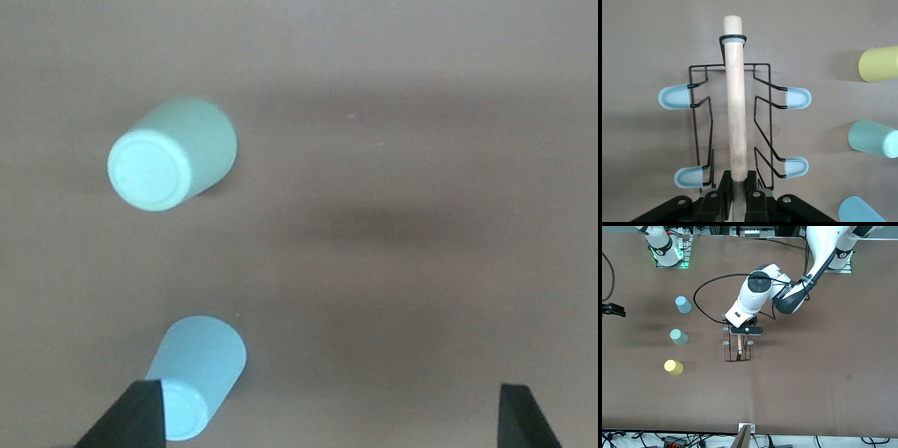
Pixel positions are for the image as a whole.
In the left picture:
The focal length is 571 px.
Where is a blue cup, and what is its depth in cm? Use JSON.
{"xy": [197, 375], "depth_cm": 43.8}
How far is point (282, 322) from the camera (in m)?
0.498
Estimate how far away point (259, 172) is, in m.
0.456
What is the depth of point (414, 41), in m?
0.422
